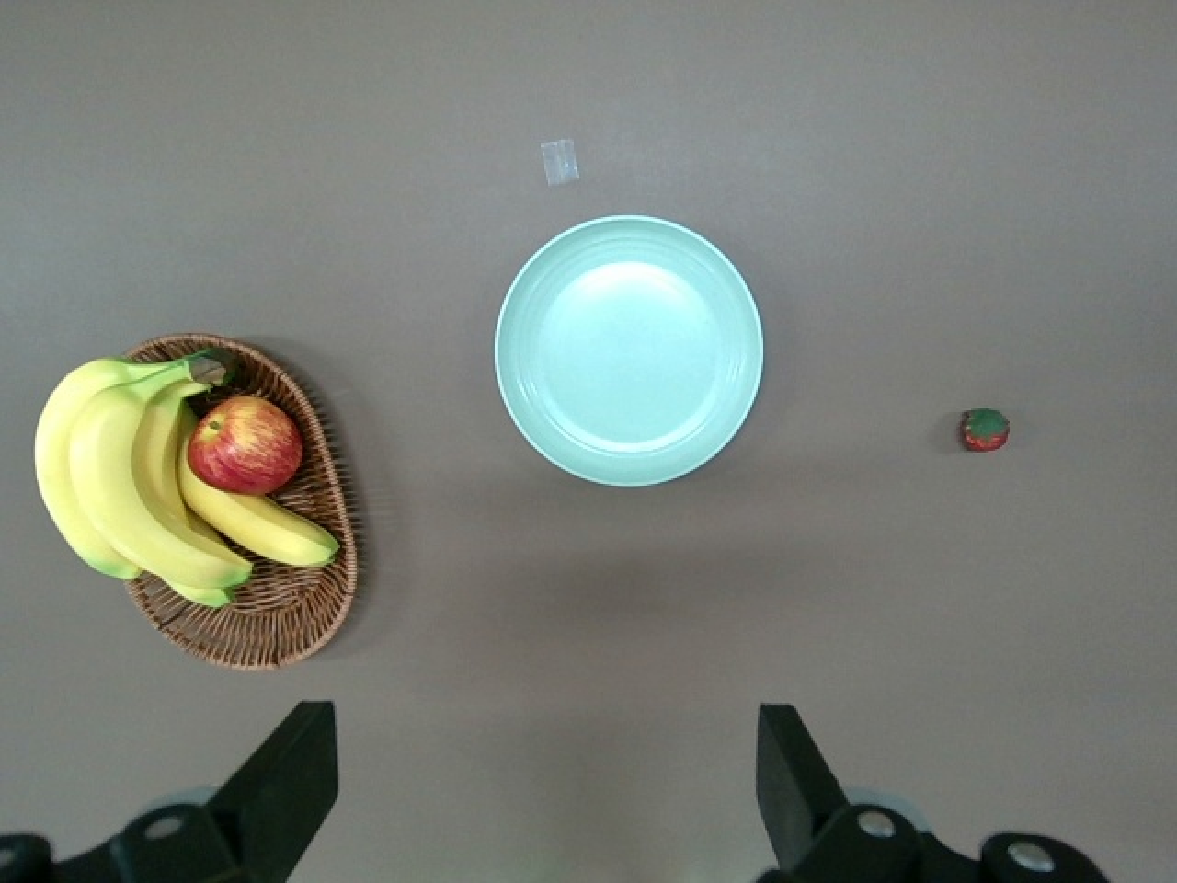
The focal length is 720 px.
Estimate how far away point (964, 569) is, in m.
0.557
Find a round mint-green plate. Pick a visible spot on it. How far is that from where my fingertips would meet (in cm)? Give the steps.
Where the fingertips would meet: at (549, 719), depth ≈ 16.4 cm
Round mint-green plate: at (628, 339), depth ≈ 53.9 cm
Forward = object depth - fingertip depth = 53.9 - 16.4 = 37.5 cm
Right of the fingertips ≈ 3.6 cm
Down from the fingertips ≈ -14.5 cm
Straight-line distance = √(forward² + right² + down²) = √(37.5² + 3.6² + (-14.5)²) = 40.4 cm
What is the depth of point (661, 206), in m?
0.524
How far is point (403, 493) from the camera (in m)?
0.584
